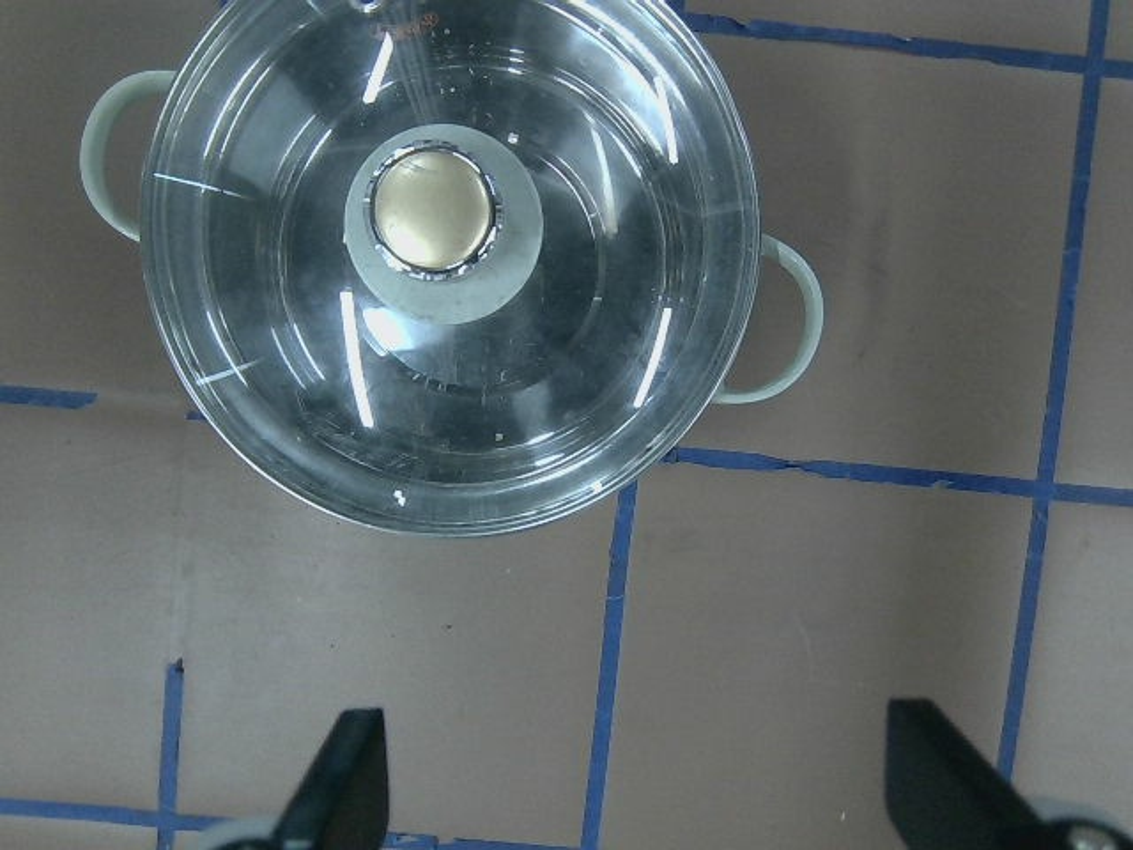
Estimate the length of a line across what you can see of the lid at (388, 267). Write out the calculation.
Actual span: about 24.0 cm
Opposite edges: (146, 267), (755, 267)
Apparent span = 755 - 146 = 609 px
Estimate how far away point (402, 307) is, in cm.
28.8
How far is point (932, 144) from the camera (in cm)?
45.6
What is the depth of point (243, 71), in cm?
32.6
